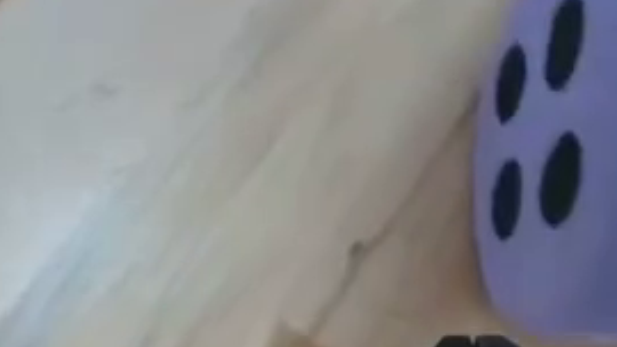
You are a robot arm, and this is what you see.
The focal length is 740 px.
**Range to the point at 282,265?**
0.17 metres

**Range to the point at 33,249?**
0.17 metres

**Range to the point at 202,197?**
0.17 metres

